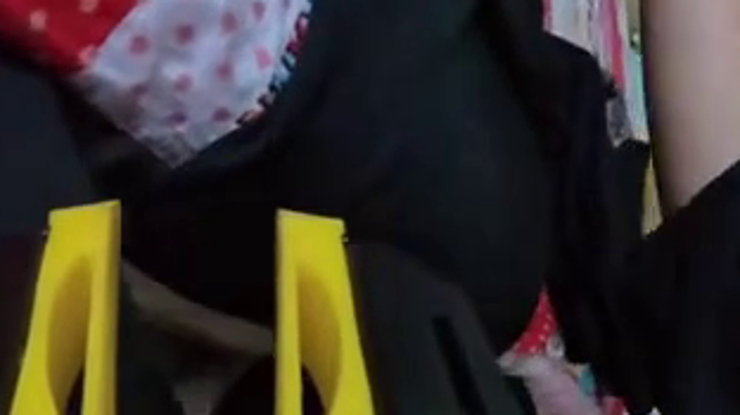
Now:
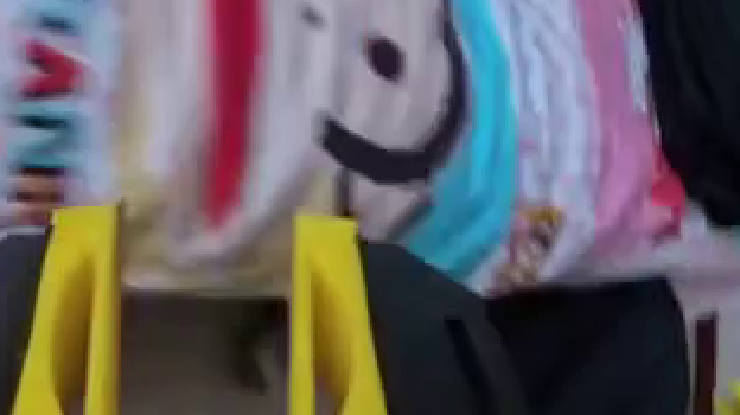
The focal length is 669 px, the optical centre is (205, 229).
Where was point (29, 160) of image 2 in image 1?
[278, 88]
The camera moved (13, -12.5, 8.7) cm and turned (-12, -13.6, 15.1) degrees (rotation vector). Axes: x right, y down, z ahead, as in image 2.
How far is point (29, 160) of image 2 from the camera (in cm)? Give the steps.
Same point in image 1: (278, 88)
Lens distortion: small
Corrected for the turn = (278, 88) rotated by (12, 13.6, -15.1) degrees = (391, -117)
Shift in x = 391 - 29 = 362 px
Pixels from centre = 391 - 205 = 186 px
Depth = (focal length * move right - pixels from centre * move ahead) / shift = (669 * 13 - 186 * 8.7) / 362 = (8697 - 1618.2) / 362 = 7078.8 / 362 = 19.6 cm
